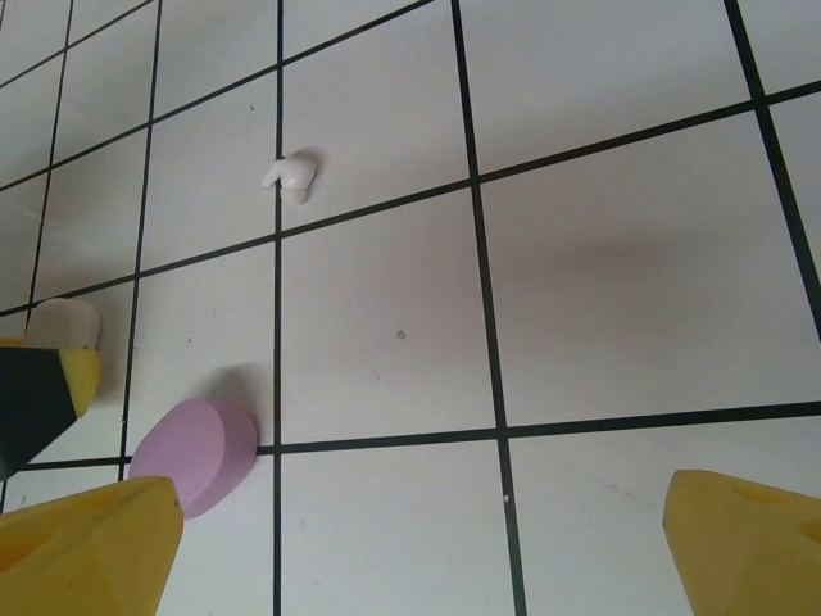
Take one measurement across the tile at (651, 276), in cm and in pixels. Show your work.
True size ≈ 9.5 cm
Opposite edges: (636, 143), (667, 411)
Apparent size = √((667 - 636)² + (411 - 143)²) = 270 px
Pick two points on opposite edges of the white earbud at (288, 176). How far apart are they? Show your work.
True size ≈ 2.0 cm
Opposite edges: (282, 195), (296, 156)
Apparent size = √((296 - 282)² + (195 - 156)²) = 41 px
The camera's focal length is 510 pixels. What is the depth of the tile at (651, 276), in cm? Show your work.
Distance = focal length × true size / apparent size = 510 × 9.5 / 270 = 17.9 cm
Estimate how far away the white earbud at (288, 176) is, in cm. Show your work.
Distance = focal length × true size / apparent size = 510 × 2.0 / 41 = 24.9 cm
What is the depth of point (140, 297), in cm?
27.9
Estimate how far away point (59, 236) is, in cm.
32.6
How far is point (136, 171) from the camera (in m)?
0.306
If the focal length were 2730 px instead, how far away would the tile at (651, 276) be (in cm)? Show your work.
Distance = focal length × true size / apparent size = 2730 × 9.5 / 270 = 96.1 cm
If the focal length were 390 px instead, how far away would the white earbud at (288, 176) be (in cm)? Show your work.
Distance = focal length × true size / apparent size = 390 × 2.0 / 41 = 19.0 cm
